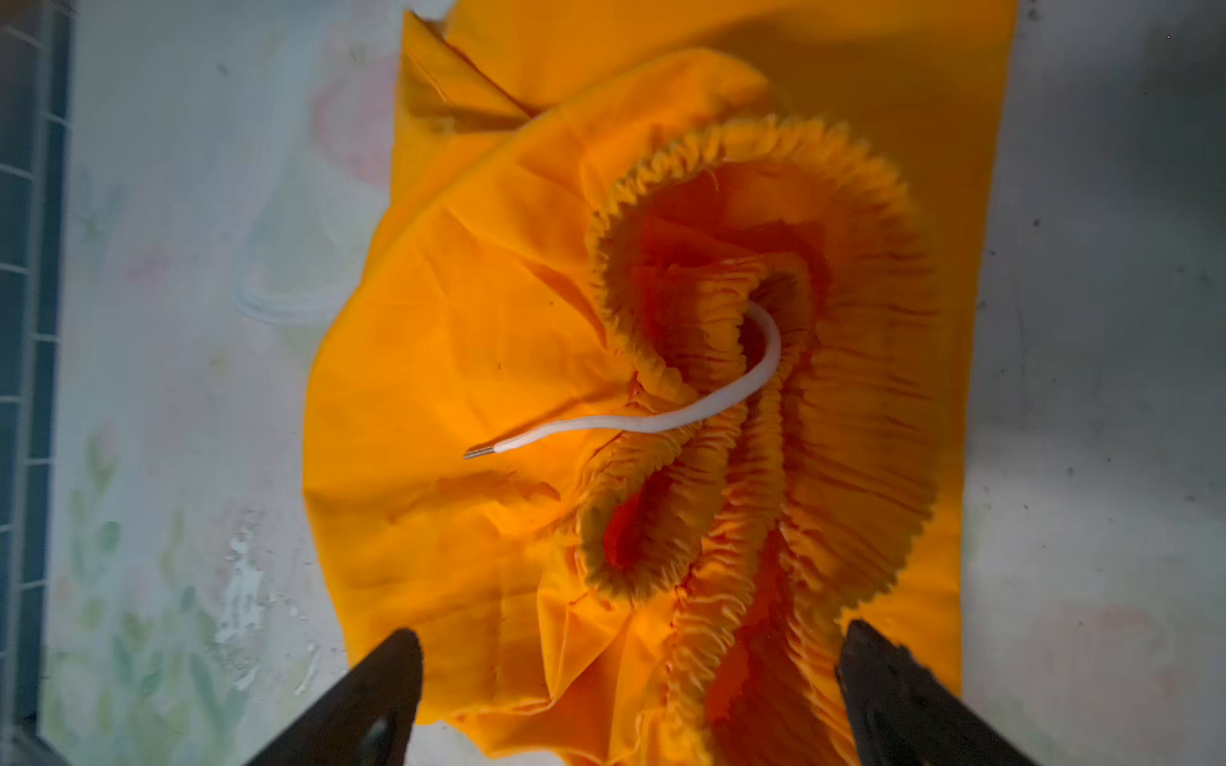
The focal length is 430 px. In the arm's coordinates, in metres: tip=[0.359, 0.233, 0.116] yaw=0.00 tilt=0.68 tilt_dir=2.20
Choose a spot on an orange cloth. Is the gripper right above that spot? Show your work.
Orange cloth: at (585, 626)
Going straight down, the gripper lands at: (661, 597)
Gap right in the image: about -0.041 m
Gap up in the image: about -0.026 m
Image right, in the arm's axes = (cos(yaw), sin(yaw)) = (cos(0.00), sin(0.00)) = (1.000, 0.000)
Image up, in the arm's axes = (-sin(yaw), cos(yaw)) = (0.000, 1.000)
Move = gap right * image right + gap up * image up = -0.041 * (1.000, 0.000) + (-0.026) * (0.000, 1.000) = (-0.041, -0.026) m
New position = tip + move = (0.359, 0.233) + (-0.041, -0.026) = (0.318, 0.207) m
Length of the move = sqrt((-0.041)^2 + (-0.026)^2) = 0.049 m
Lined up (within 0.02 m)? 0.049 >= 0.02, so no
